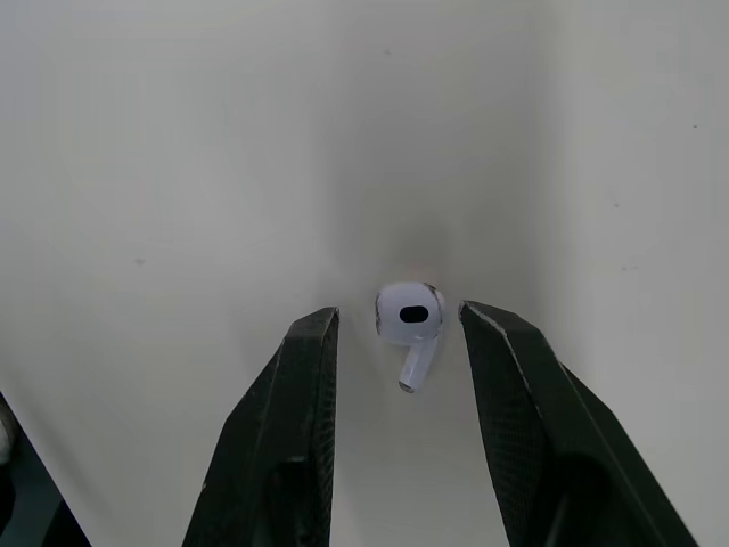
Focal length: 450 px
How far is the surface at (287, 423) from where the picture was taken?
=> about 6.3cm
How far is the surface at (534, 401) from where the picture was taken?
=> about 6.3cm
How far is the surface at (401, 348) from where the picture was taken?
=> about 10.7cm
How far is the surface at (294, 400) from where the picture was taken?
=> about 6.6cm
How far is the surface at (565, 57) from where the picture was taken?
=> about 8.7cm
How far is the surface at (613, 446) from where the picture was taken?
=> about 6.1cm
